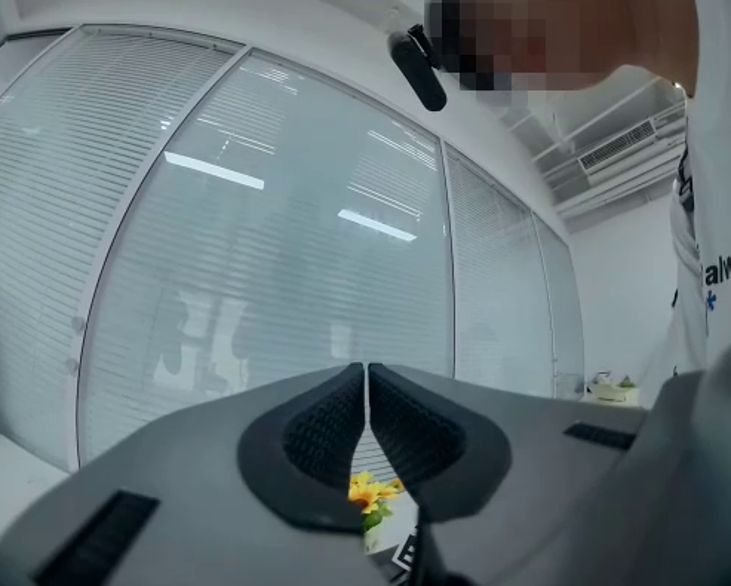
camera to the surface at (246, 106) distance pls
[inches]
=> 20.9 in
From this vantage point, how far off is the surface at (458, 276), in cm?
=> 86.3 cm
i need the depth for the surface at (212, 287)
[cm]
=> 46.3 cm
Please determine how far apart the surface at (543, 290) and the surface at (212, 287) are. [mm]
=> 1766 mm
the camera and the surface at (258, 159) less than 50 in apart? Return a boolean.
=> true
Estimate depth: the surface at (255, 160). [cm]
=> 53.8 cm
